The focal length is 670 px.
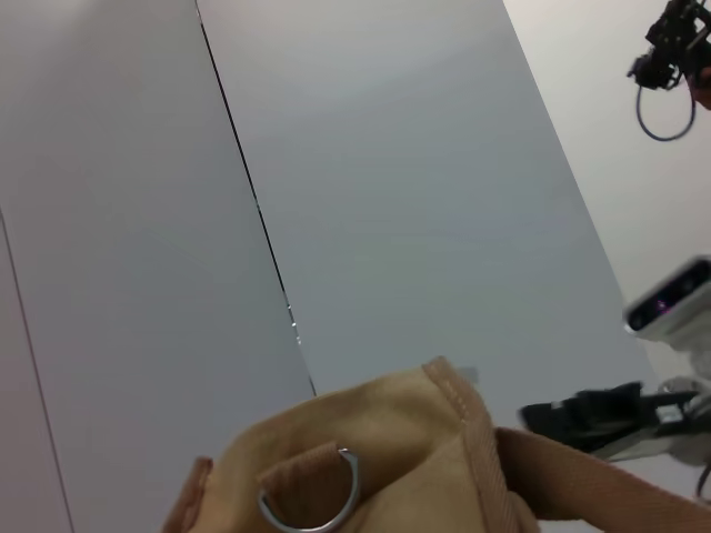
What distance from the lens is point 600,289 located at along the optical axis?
760 millimetres

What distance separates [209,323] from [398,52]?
0.428m

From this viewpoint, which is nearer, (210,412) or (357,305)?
(210,412)

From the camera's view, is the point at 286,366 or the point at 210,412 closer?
the point at 210,412

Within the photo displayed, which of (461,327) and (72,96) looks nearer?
(72,96)

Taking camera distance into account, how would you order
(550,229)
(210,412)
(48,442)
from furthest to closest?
(550,229), (210,412), (48,442)

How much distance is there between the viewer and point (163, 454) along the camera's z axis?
620 mm

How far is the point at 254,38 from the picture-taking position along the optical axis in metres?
0.968

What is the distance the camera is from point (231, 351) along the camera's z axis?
0.763m

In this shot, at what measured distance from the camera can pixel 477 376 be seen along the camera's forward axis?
793 millimetres

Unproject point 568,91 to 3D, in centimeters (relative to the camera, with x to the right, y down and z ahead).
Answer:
(26.3, -21.4, 81.8)

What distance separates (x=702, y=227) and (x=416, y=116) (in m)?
0.356

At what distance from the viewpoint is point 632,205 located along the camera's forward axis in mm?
777

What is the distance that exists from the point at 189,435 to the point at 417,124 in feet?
1.537

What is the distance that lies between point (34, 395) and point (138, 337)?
131 mm

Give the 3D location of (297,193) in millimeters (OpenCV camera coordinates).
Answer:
(-69, -103, 913)

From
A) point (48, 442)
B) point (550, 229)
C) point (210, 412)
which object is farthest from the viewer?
point (550, 229)

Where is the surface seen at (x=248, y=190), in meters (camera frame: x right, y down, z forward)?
(-0.138, -0.109, 0.932)

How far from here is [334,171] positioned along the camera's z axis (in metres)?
0.896

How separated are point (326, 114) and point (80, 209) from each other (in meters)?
0.379

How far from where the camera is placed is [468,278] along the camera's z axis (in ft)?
2.668

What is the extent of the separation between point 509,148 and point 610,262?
179 millimetres

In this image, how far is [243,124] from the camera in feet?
3.143
